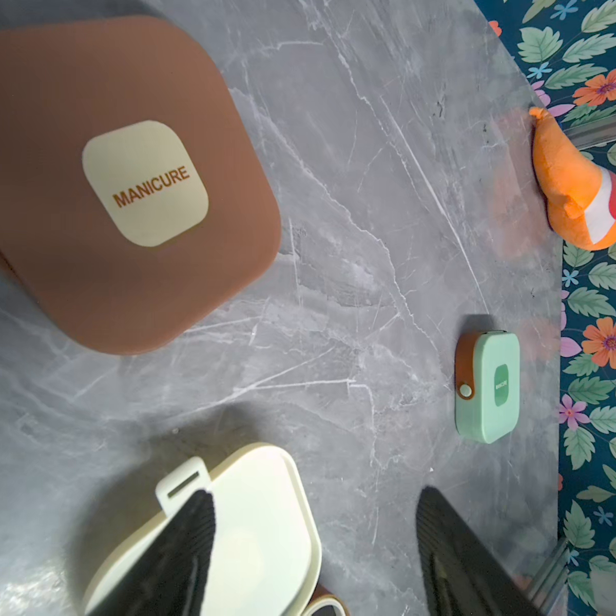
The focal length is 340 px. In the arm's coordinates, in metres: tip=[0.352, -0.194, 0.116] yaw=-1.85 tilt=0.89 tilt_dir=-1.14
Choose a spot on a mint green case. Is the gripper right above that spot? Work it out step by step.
Mint green case: at (487, 416)
Where the gripper would land: (181, 431)
Gap right in the image: about 0.299 m
Gap up in the image: about -0.034 m (measured parallel to the ground, though from here the point appears above the landing spot)
Image right, in the arm's axes = (cos(yaw), sin(yaw)) = (cos(-1.85), sin(-1.85)) = (-0.276, -0.961)
Image up, in the arm's axes = (-sin(yaw), cos(yaw)) = (0.961, -0.276)
Move = gap right * image right + gap up * image up = 0.299 * (-0.276, -0.961) + (-0.034) * (0.961, -0.276) = (-0.115, -0.278) m
Target = tip + move = (0.352, -0.194) + (-0.115, -0.278) = (0.237, -0.472) m
Length of the move = sqrt((-0.115)^2 + (-0.278)^2) = 0.301 m
Lined up (within 0.02 m)? 0.301 >= 0.02, so no
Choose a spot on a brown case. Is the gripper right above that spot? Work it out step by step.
Brown case: at (15, 95)
Where the gripper would land: (181, 431)
Gap right in the image: about -0.067 m
Gap up in the image: about 0.115 m
Image right, in the arm's axes = (cos(yaw), sin(yaw)) = (cos(-1.85), sin(-1.85)) = (-0.276, -0.961)
Image up, in the arm's axes = (-sin(yaw), cos(yaw)) = (0.961, -0.276)
Move = gap right * image right + gap up * image up = -0.067 * (-0.276, -0.961) + 0.115 * (0.961, -0.276) = (0.129, 0.033) m
Target = tip + move = (0.352, -0.194) + (0.129, 0.033) = (0.481, -0.161) m
Length of the move = sqrt(0.129^2 + 0.033^2) = 0.133 m
Lined up (within 0.02 m)? 0.133 >= 0.02, so no
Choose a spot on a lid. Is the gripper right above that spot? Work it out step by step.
Lid: at (265, 568)
Where the gripper would land: (181, 431)
Gap right in the image: about 0.046 m
Gap up in the image: about -0.077 m
Image right, in the arm's axes = (cos(yaw), sin(yaw)) = (cos(-1.85), sin(-1.85)) = (-0.276, -0.961)
Image up, in the arm's axes = (-sin(yaw), cos(yaw)) = (0.961, -0.276)
Move = gap right * image right + gap up * image up = 0.046 * (-0.276, -0.961) + (-0.077) * (0.961, -0.276) = (-0.087, -0.023) m
Target = tip + move = (0.352, -0.194) + (-0.087, -0.023) = (0.265, -0.217) m
Length of the move = sqrt((-0.087)^2 + (-0.023)^2) = 0.090 m
Lined up (within 0.02 m)? 0.090 >= 0.02, so no
